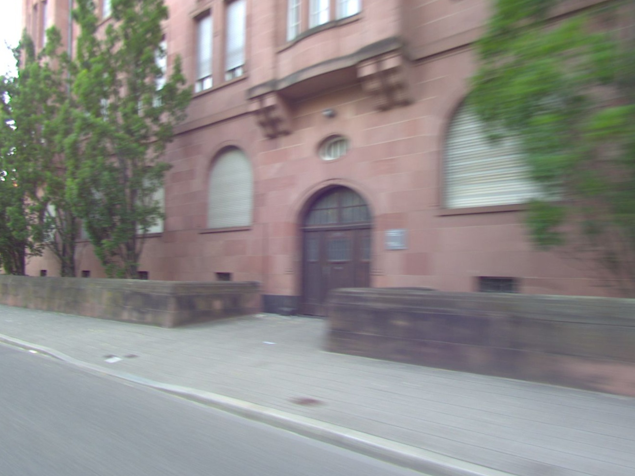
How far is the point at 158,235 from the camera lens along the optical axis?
16418 millimetres

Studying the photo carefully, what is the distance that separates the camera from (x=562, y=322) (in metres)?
5.68

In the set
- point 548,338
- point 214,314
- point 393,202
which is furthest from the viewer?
point 214,314

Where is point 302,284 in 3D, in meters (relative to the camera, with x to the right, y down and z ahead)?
(-0.41, 1.18, 12.62)

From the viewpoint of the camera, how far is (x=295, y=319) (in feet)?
38.4

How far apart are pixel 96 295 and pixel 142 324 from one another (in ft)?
8.44

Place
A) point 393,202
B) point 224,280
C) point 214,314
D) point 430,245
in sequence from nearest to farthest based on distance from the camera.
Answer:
point 430,245, point 393,202, point 214,314, point 224,280

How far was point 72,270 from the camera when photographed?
17.2m

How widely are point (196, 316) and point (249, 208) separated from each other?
395 cm

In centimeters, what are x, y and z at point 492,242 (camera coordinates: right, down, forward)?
(329, 7, 922)

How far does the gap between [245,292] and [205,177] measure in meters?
4.54

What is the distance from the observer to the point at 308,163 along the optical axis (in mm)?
12326

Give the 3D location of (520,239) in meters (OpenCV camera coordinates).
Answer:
(3.67, 0.04, 8.90)

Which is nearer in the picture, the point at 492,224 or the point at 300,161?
the point at 492,224

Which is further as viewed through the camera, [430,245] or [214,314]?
[214,314]

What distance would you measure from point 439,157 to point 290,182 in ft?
13.7

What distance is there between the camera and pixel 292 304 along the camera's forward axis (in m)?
12.4

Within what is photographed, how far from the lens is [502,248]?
358 inches

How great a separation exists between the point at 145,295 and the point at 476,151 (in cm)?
801

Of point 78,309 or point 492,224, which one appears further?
point 78,309

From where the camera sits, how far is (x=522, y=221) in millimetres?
8879

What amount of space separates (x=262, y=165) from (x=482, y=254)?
6.60 metres

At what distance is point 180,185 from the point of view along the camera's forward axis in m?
15.9
